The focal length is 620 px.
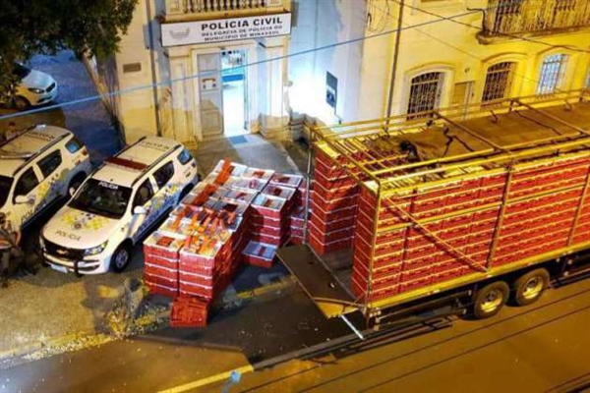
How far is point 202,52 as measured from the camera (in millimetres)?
16656

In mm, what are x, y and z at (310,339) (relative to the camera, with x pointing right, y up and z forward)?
(287, -2691, 11734)

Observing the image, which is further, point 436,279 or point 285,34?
point 285,34

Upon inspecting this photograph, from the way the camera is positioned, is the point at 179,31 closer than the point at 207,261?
No

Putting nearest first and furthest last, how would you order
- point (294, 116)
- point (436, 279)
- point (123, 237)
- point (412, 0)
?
point (436, 279) → point (123, 237) → point (412, 0) → point (294, 116)

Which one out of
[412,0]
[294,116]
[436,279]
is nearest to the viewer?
[436,279]

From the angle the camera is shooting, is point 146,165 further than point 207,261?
Yes

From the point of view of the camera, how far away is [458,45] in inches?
659

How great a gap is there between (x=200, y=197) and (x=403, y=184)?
17.5 ft

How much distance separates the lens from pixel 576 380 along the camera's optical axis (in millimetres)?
10859

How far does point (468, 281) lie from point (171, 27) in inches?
370

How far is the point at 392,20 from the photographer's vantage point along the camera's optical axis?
15562mm

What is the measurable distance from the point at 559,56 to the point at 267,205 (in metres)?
10.9

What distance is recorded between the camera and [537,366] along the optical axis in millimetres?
11156

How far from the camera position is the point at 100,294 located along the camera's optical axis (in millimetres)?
12727

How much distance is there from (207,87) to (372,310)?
373 inches

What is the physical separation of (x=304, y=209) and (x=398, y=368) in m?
3.87

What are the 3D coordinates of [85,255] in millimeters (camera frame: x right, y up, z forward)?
(-4230, -1199, 12570)

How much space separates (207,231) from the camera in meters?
12.4

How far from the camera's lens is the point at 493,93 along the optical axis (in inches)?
727

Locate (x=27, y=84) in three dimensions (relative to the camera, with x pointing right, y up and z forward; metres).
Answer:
(-8.75, 3.68, 20.38)

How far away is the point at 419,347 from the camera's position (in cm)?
1154

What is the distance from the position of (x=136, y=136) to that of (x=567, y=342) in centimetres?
1178
